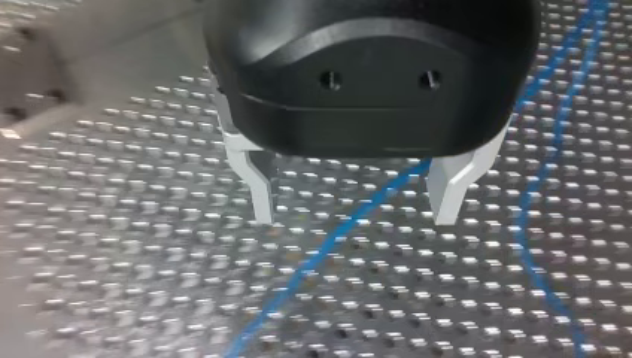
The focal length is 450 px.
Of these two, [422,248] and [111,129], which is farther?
[111,129]

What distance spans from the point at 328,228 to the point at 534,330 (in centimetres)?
13.7

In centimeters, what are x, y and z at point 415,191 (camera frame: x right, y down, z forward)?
(6.5, -0.1, 31.5)

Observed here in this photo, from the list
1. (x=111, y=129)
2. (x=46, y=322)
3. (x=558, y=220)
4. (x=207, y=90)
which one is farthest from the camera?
(x=207, y=90)

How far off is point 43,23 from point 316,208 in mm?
289

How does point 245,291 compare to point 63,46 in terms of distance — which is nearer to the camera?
point 245,291

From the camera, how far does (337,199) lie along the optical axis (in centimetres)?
30.9

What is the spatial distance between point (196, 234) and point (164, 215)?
1.02 inches

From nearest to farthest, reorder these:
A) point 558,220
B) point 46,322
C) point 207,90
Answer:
point 46,322 → point 558,220 → point 207,90

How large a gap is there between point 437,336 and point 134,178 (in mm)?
221

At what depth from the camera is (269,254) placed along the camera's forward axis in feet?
0.941

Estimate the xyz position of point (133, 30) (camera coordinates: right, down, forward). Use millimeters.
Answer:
(-158, -137, 383)

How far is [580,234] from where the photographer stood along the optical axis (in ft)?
0.995

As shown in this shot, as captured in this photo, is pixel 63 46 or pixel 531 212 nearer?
pixel 531 212

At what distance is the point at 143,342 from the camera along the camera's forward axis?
0.841 ft

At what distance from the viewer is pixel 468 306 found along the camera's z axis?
0.904ft

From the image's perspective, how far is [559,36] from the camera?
402 millimetres

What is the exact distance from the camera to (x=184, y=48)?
1.230ft

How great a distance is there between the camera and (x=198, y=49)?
0.374 metres

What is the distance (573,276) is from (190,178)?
259 millimetres

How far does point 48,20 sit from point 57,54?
0.046 meters

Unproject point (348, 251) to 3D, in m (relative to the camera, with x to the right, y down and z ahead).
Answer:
(0.017, 0.037, 0.290)

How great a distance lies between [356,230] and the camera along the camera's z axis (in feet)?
0.977
